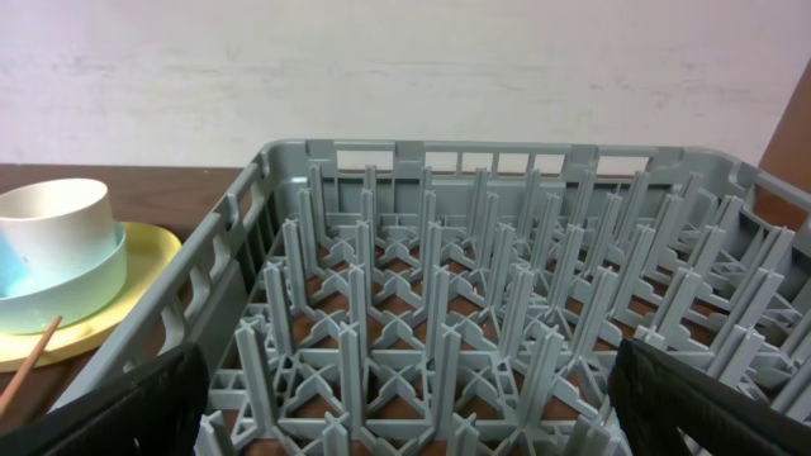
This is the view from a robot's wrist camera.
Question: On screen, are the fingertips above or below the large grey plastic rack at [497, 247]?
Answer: below

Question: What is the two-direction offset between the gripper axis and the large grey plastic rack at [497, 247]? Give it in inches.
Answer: right by 2.9 inches / down by 3.2 inches

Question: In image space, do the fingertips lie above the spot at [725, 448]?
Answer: yes

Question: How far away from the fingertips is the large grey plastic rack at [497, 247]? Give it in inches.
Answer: 9.7 inches

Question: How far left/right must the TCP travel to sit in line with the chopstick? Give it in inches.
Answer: left by 9.5 inches

